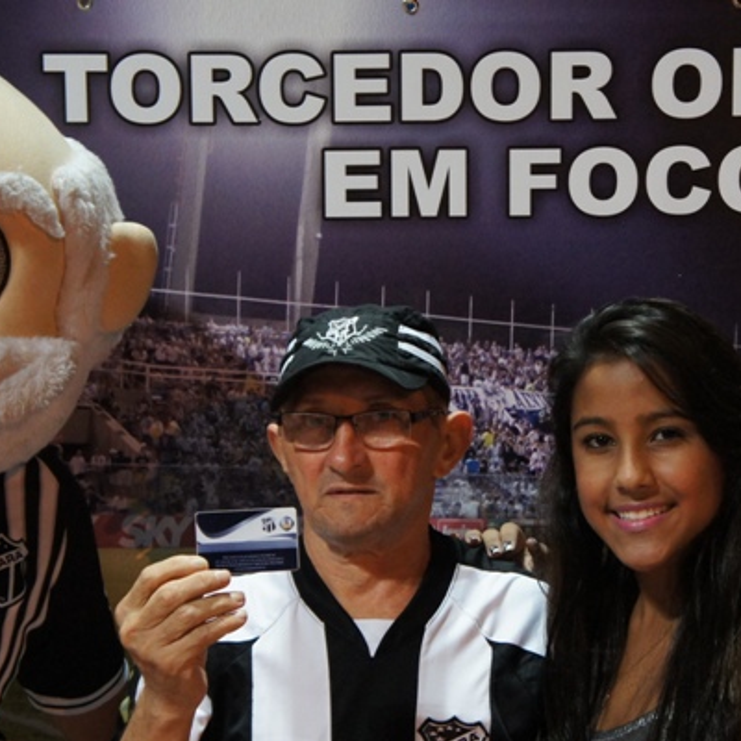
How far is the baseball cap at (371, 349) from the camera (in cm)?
221.0
